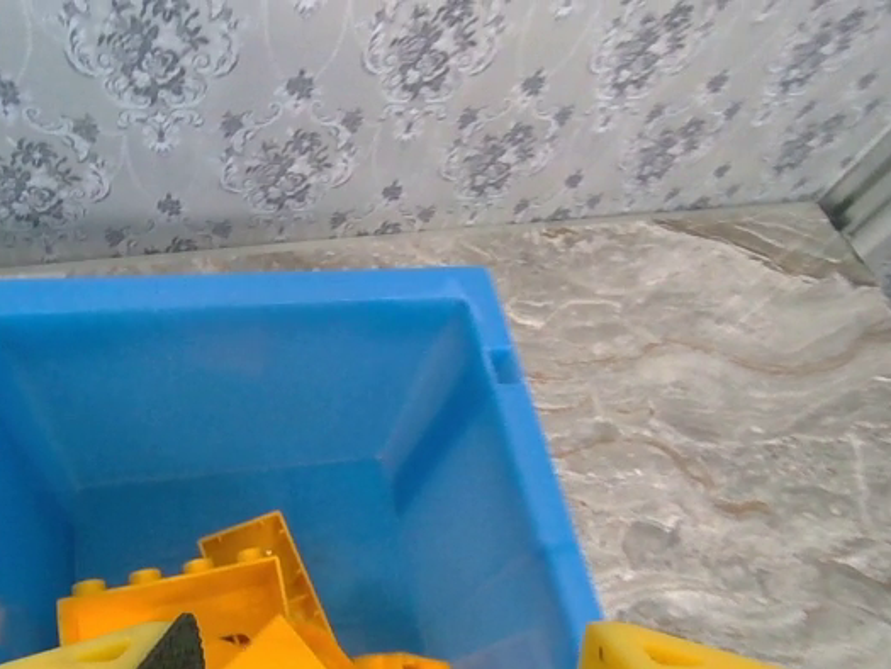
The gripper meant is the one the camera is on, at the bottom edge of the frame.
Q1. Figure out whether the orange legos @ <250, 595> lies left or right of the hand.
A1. left

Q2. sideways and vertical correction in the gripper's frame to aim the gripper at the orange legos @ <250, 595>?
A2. left 4.1 cm / down 6.9 cm

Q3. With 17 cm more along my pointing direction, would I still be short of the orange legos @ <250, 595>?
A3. nope

